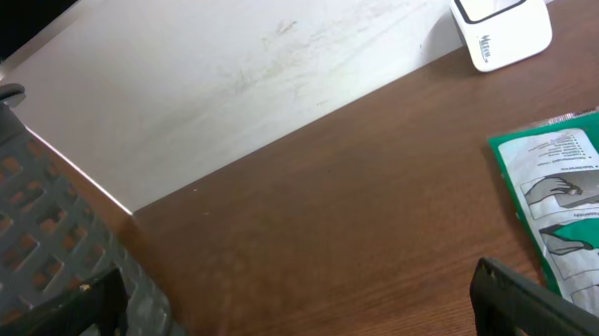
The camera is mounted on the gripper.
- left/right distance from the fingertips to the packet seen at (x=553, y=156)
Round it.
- right: 8 in
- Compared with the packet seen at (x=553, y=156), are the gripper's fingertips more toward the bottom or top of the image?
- bottom
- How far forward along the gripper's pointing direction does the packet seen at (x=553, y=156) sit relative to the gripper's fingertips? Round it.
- approx. 7 in
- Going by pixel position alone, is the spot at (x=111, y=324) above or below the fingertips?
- below
